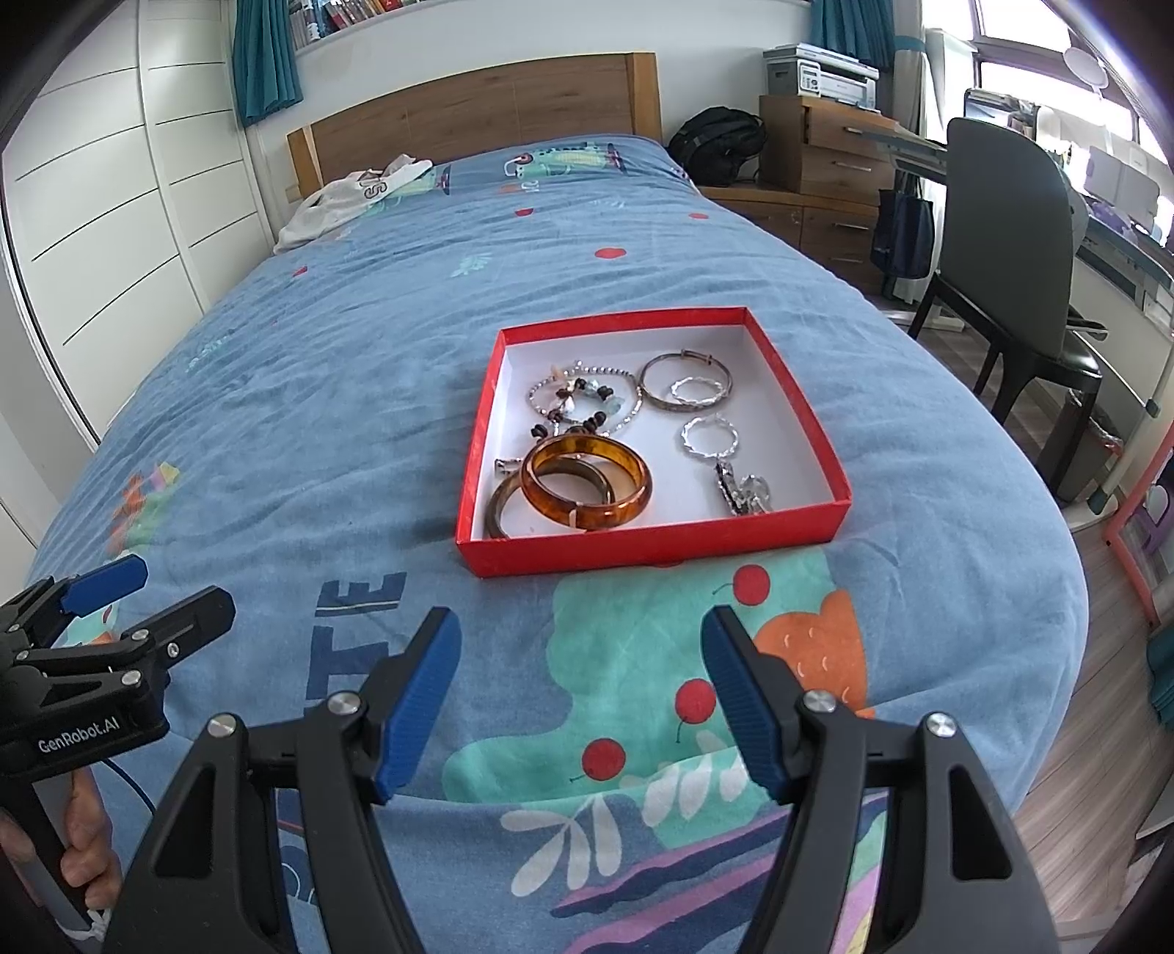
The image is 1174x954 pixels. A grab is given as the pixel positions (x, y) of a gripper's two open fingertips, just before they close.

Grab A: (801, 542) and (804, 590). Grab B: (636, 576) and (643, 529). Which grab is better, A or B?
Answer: B

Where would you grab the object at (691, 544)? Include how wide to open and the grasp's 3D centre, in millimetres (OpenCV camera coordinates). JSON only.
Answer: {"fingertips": [[618, 586], [620, 524]], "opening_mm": 37, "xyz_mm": [20, 30, 225]}

